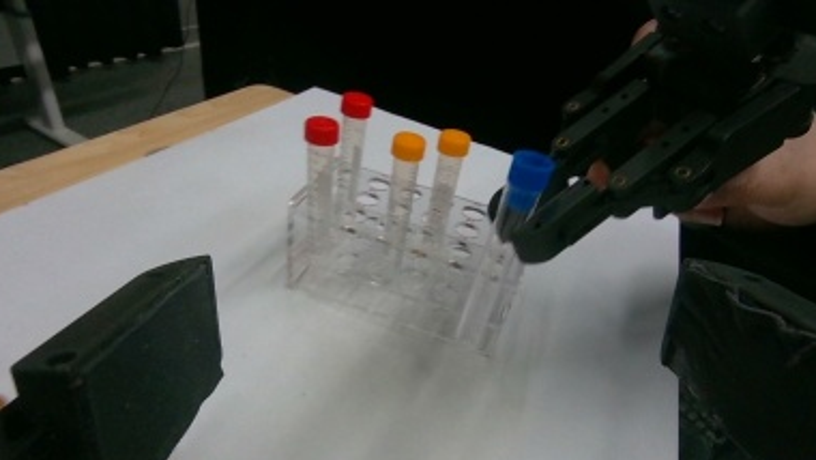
* **the blue cap actual length:** 2.5 cm.
* **the blue cap - width:** 1.5 cm.
